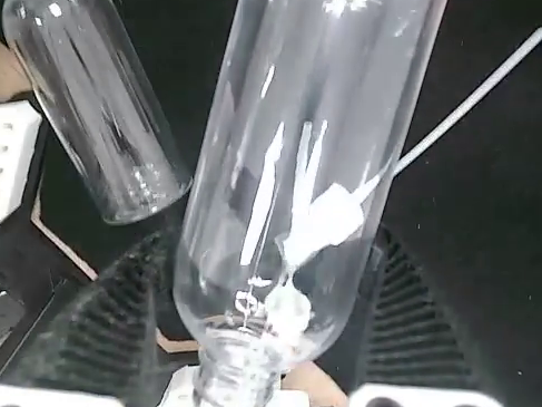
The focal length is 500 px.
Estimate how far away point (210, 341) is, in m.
0.14
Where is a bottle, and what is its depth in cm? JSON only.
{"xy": [65, 31], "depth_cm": 18.5}
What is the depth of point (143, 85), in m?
0.21
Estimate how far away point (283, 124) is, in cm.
13.1
